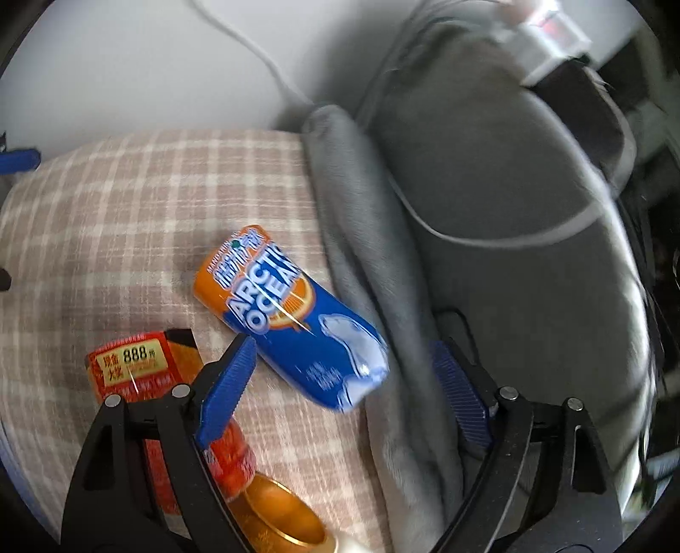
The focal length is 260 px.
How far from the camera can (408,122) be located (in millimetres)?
218

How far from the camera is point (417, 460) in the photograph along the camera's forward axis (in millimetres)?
156

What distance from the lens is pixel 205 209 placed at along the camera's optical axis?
0.202 meters

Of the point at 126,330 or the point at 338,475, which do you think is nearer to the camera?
the point at 126,330

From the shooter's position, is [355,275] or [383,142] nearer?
[355,275]

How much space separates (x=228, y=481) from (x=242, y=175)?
24.1cm

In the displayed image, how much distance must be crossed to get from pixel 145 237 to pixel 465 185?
0.836 ft

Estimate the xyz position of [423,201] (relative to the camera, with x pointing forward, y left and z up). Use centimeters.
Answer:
(21.1, -6.9, 5.8)

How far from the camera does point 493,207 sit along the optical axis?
0.482 ft

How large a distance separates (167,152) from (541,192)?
0.315 m

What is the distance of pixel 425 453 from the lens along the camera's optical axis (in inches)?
6.30

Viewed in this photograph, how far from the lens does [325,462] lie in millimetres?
166

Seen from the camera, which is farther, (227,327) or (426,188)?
(426,188)

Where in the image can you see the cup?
[287, 514]

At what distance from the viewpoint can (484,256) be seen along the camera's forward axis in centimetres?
15.6

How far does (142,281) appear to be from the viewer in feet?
0.529

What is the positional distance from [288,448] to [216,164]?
259 mm

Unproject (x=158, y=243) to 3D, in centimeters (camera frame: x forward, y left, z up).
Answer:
(17.6, 15.0, 2.1)
